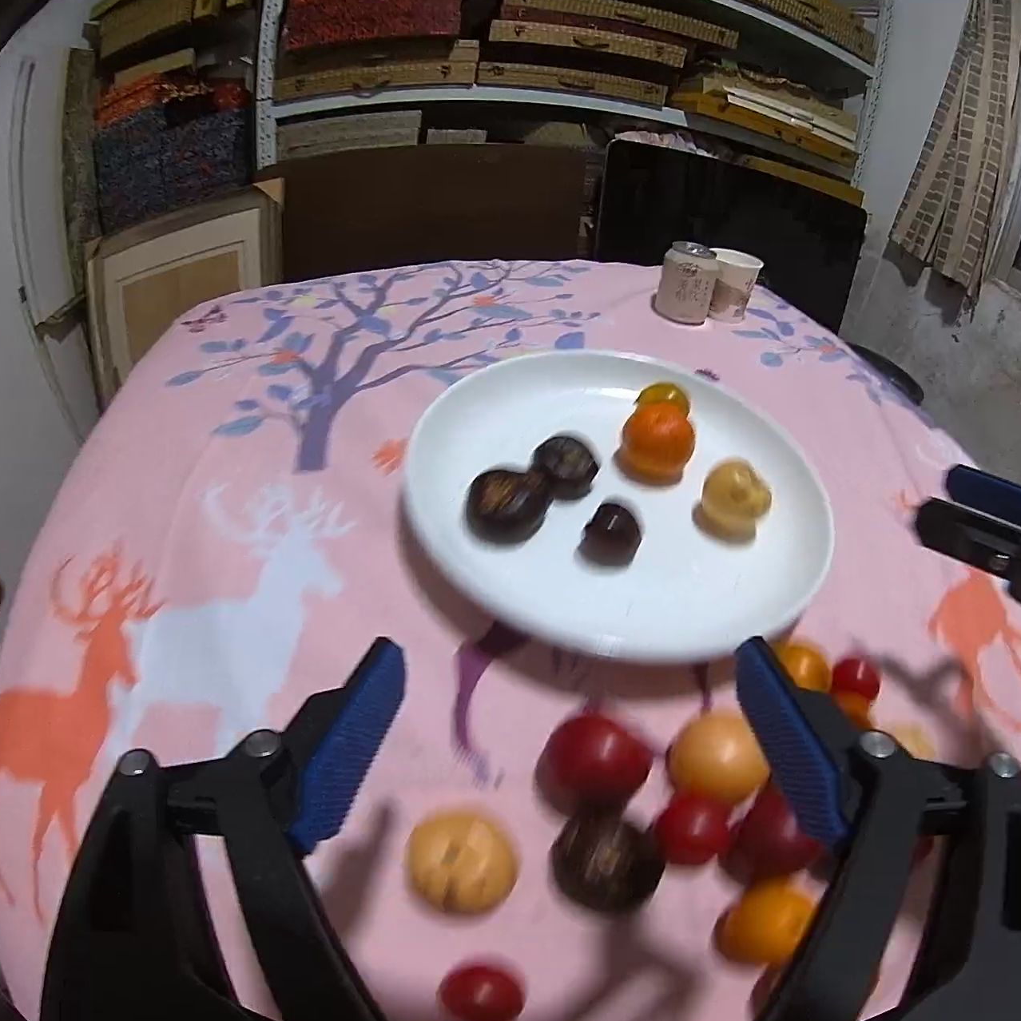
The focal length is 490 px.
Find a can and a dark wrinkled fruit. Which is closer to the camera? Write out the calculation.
Can: at (689, 273), depth ~ 49.3 cm
Dark wrinkled fruit: at (506, 504), depth ~ 25.2 cm
Depths: 25.2 < 49.3
Closer to the camera: dark wrinkled fruit
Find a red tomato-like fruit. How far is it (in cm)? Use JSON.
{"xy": [693, 832], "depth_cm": 15.3}
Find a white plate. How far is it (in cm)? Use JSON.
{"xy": [693, 594], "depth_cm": 25.2}
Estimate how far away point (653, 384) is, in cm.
35.4
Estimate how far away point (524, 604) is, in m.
0.226
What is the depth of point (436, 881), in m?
0.124
